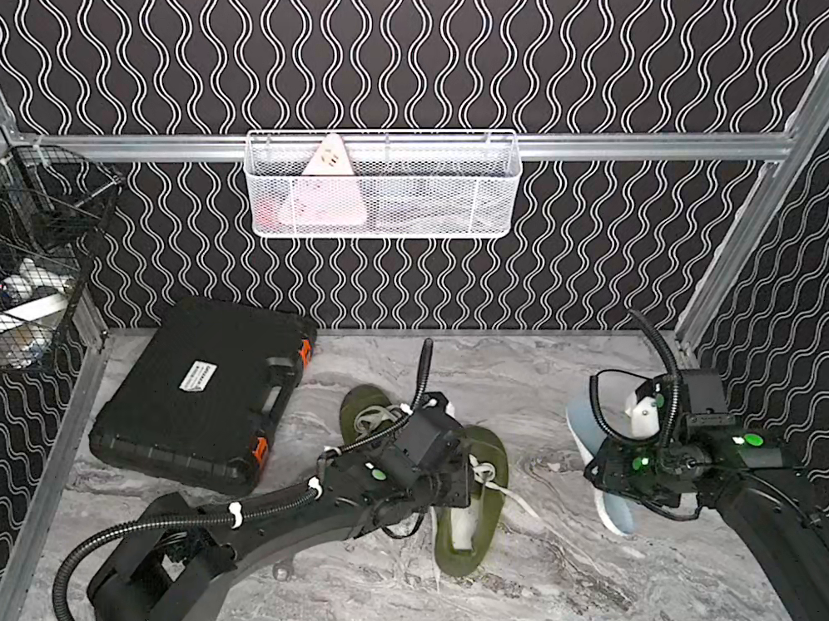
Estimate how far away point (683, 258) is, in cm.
113.4
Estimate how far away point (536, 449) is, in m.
1.060
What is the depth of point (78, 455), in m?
1.057
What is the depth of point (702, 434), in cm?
58.1
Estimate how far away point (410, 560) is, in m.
0.935
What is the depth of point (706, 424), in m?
0.624
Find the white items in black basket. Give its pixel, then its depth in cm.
(32, 303), 76.2 cm
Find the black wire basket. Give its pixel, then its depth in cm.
(3, 278), 85.8 cm
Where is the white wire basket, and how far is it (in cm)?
(425, 194), 96.6 cm
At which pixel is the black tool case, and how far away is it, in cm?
(196, 388), 104.8 cm
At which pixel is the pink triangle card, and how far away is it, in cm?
(326, 191), 91.3 cm
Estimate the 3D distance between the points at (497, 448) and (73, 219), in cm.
74.4
